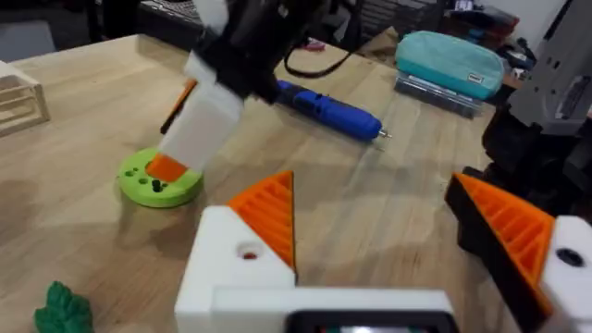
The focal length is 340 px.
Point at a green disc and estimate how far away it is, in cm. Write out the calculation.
Position in the image: (167, 195)
Edges: (123, 162), (189, 200)
Size in pixels = sqrt((189 - 123)**2 + (200 - 162)**2) = 76 px
Actual size ~ 8.5 cm
Distance from the camera = focal length * actual size / size in pixels = 340 * 8.5 / 76 = 38.0 cm
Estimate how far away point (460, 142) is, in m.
0.647
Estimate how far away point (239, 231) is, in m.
0.159
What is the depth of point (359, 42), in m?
1.750
